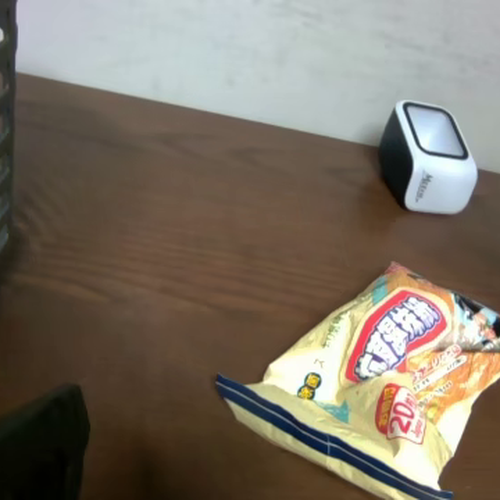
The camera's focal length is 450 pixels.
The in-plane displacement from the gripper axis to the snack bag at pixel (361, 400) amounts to 3.6 centimetres to the right and 11.5 centimetres down.
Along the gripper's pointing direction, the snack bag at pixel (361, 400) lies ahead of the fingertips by 12.0 centimetres.
